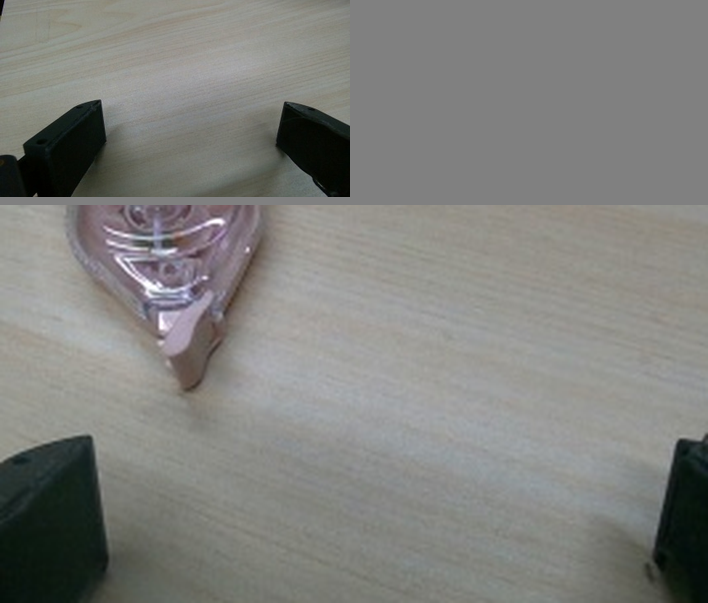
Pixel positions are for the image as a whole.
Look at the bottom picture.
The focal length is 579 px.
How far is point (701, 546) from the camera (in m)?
0.08
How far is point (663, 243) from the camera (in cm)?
13.4
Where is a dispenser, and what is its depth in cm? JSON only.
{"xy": [163, 211], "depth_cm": 12.0}
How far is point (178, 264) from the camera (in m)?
0.12
